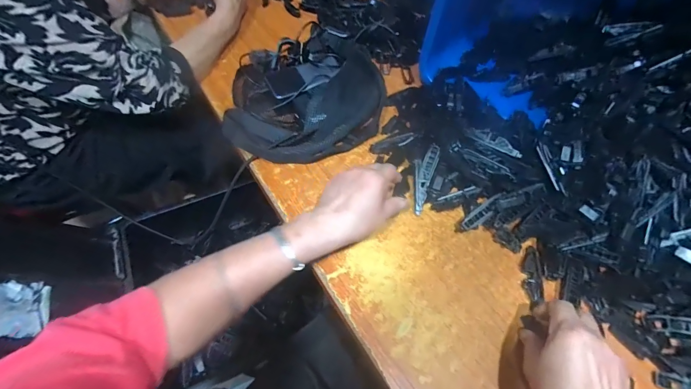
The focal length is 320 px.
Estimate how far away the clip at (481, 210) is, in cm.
43.5
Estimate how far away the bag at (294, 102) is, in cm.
53.6
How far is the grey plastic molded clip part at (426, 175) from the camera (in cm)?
46.1
